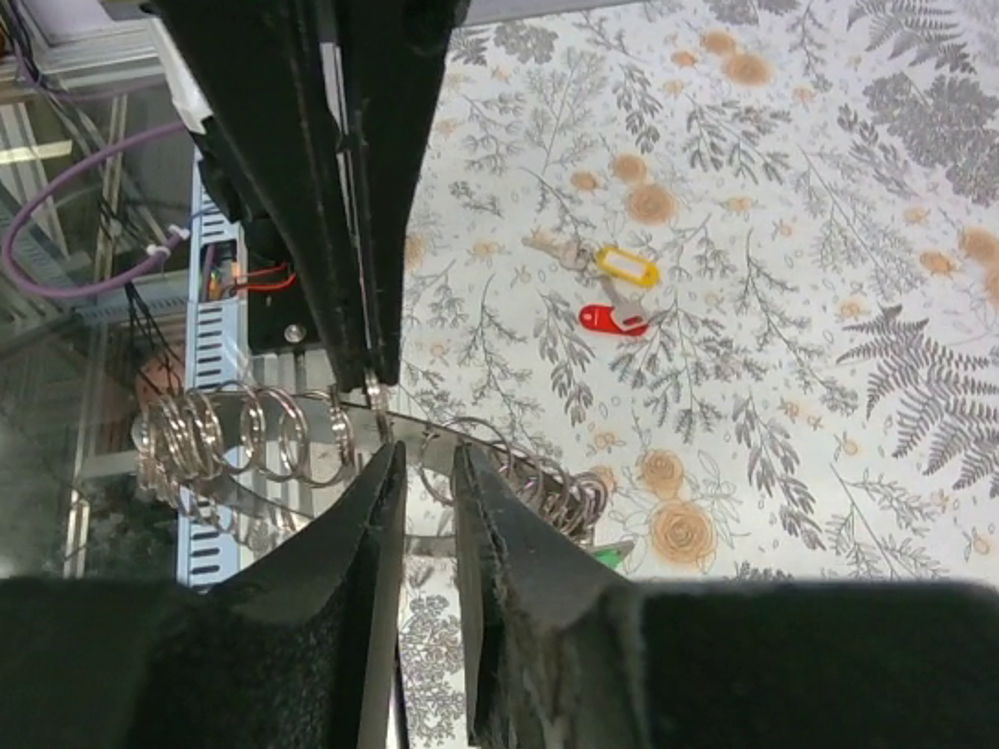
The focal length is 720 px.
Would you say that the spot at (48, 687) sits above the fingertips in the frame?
no
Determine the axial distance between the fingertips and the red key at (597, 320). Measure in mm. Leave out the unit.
275
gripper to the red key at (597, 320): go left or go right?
right
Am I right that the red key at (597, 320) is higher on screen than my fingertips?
yes
